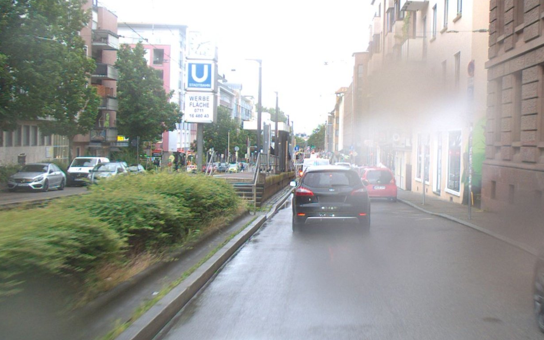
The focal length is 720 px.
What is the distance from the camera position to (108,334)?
20.4 ft

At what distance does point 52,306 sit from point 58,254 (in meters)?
0.83

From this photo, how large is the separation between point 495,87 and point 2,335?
20101 mm

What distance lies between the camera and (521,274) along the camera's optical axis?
997 centimetres

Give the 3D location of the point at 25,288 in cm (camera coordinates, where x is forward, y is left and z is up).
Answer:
(561, 185, -85)

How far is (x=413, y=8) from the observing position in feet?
130

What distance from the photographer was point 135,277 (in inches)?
319

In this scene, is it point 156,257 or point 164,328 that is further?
point 156,257

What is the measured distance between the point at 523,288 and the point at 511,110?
42.5ft

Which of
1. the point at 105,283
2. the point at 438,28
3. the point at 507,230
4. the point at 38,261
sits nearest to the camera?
the point at 38,261

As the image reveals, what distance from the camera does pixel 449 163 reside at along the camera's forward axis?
3098 cm

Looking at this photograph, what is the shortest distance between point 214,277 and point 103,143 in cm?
6038

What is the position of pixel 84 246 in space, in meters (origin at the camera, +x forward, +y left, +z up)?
(6.55, 1.65, -0.64)

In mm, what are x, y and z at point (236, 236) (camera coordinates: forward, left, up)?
(13828, 664, -1208)

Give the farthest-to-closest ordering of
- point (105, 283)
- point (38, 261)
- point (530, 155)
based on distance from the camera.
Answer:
point (530, 155) > point (105, 283) > point (38, 261)

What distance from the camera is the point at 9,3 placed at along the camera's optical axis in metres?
36.2

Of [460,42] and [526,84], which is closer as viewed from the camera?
[526,84]

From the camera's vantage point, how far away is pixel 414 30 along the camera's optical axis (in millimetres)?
44695

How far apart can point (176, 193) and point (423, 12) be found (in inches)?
1214

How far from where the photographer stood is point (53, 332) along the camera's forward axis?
559 centimetres

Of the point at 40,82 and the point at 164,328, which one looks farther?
the point at 40,82

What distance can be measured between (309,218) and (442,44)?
65.7 ft

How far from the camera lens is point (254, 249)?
1327 cm
